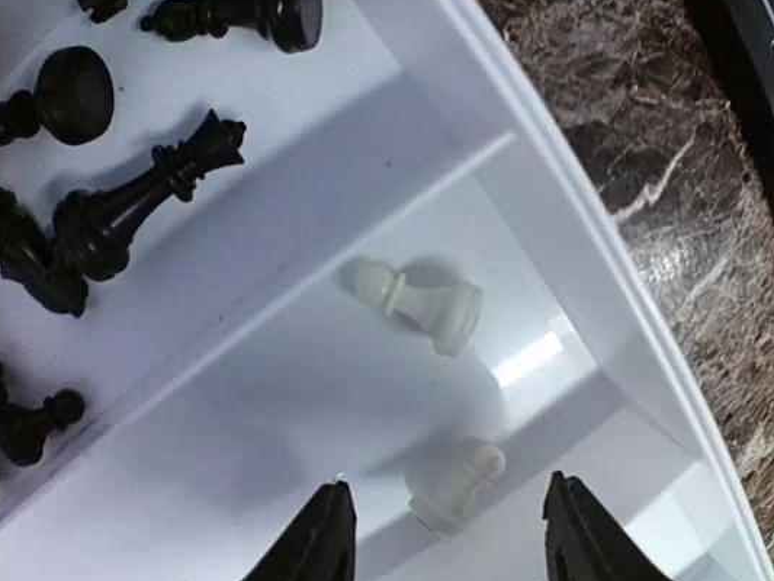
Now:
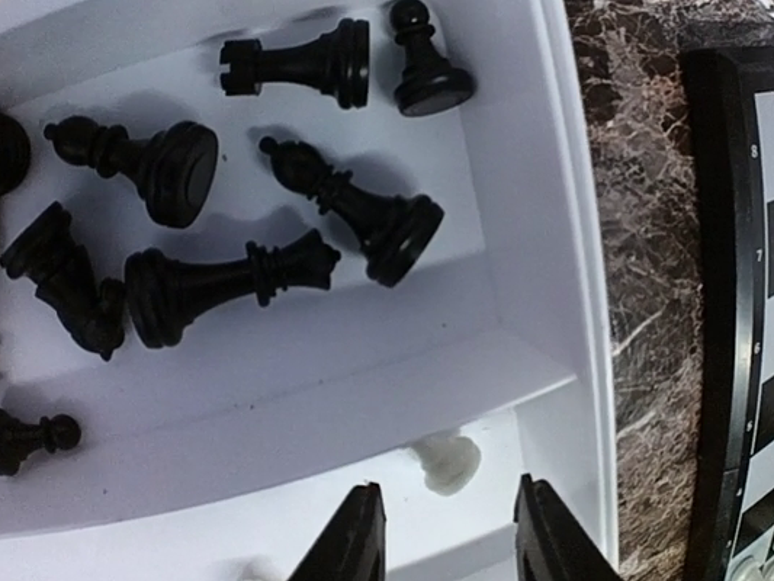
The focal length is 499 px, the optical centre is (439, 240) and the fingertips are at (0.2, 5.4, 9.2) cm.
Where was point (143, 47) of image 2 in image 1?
[31, 33]
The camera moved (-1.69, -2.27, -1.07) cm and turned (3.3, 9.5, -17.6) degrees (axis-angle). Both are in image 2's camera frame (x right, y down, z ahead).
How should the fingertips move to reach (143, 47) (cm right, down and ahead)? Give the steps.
Same point in image 1: (31, 33)
Lens distortion: too large to triangulate
Estimated depth ≈ 7.6 cm
Right of the camera ≈ -5.5 cm
Down from the camera ≈ -3.6 cm
Offset = (right, down, depth) - fingertips = (-5.5, -3.6, 7.6) - (0.2, 5.4, 9.2) = (-5.7, -9.0, -1.6) cm
Is that point where the fingertips would close? no
